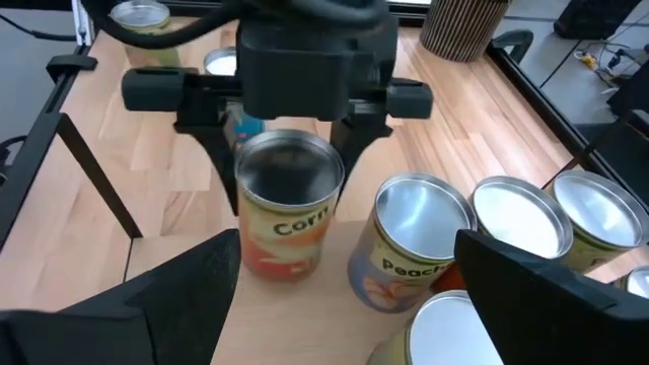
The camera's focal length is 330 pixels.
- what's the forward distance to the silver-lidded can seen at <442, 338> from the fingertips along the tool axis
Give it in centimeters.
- approx. 3.3cm
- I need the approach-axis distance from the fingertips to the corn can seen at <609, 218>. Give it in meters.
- approx. 0.116m
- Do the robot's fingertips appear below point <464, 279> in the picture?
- nope
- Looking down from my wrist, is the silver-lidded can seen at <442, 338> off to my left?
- nope
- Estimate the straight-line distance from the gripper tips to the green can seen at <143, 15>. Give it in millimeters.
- approx. 447mm
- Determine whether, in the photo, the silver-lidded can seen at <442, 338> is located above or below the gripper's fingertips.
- below
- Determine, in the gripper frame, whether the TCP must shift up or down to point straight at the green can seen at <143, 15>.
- up
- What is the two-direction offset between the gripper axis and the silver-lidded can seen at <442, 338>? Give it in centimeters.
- 5.1cm to the right, 7.6cm down
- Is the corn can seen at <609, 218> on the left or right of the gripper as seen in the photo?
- right
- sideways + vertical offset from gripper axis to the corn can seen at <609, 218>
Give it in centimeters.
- 19.6cm to the right, 4.9cm down
